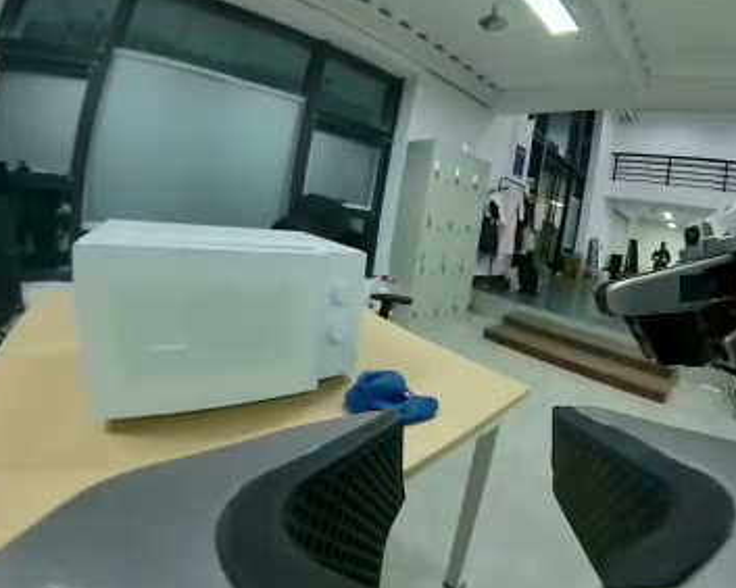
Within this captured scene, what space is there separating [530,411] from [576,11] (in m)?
3.15

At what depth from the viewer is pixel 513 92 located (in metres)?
3.25

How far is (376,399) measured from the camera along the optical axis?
21.79 inches

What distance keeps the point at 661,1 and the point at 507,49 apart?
162.5 centimetres

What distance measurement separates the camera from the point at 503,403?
604 mm

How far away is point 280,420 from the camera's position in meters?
0.54

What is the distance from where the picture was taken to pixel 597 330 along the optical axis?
280.1cm

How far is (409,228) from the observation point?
314.7 cm

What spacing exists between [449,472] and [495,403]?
1070mm

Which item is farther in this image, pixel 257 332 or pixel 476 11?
pixel 476 11

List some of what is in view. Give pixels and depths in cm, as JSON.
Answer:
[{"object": "microwave", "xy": [215, 313], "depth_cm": 48.8}]

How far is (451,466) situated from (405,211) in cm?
240.8

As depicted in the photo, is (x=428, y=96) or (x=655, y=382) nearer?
(x=655, y=382)

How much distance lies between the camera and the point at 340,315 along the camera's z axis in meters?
0.62

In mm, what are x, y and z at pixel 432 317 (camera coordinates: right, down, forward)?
(703, 276, 3495)

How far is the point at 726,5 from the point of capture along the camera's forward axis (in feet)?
2.06

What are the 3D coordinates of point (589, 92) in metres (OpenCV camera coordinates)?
(2.295, -2.261, 2.461)

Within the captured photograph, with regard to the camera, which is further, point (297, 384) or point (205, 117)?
point (205, 117)
